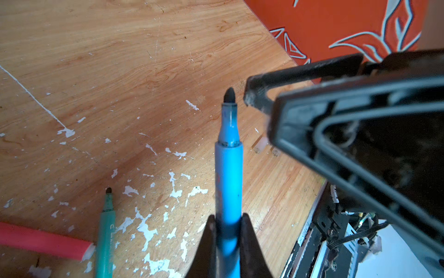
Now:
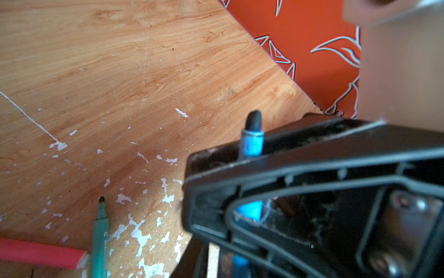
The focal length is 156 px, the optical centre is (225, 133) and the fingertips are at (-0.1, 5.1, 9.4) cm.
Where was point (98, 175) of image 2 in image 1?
[105, 165]
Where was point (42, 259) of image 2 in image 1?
[48, 247]
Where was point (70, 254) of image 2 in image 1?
[75, 244]
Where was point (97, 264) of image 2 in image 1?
[102, 256]
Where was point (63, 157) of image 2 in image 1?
[71, 144]
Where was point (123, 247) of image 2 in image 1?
[129, 241]
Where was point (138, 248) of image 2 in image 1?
[144, 243]
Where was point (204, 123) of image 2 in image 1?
[215, 117]
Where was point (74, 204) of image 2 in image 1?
[80, 193]
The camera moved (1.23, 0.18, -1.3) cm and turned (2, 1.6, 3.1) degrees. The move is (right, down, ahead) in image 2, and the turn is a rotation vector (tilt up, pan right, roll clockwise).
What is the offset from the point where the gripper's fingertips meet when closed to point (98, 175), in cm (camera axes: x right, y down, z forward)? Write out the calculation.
Match in image 1: (105, 165)
Lens distortion: small
With the camera's turn undone = (105, 165) rotated by (-2, -1.6, -3.1) degrees = (99, 178)
Parallax in y = 178 - 175 = 3 px, too small to triangulate
Estimated depth ≈ 21.3 cm
Right of the camera ≈ -17.5 cm
Down from the camera ≈ 5.4 cm
From the fingertips = (right, down, depth) - fingertips = (-17.5, 5.4, 21.3) - (-0.1, 5.1, 9.4) = (-17.4, 0.3, 11.9) cm
If I closed now, would that point be between the fingertips? no
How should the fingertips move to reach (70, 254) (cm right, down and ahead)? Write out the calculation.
Match in image 1: (75, 244)
Lens distortion: small, but non-square pixels can throw off triangulation
Estimated depth ≈ 16.8 cm
Right of the camera ≈ -16.8 cm
Down from the camera ≈ 12.2 cm
From the fingertips = (right, down, depth) - fingertips = (-16.8, 12.2, 16.8) - (-0.1, 5.1, 9.4) = (-16.7, 7.1, 7.4) cm
If I closed now, would that point be between the fingertips? no
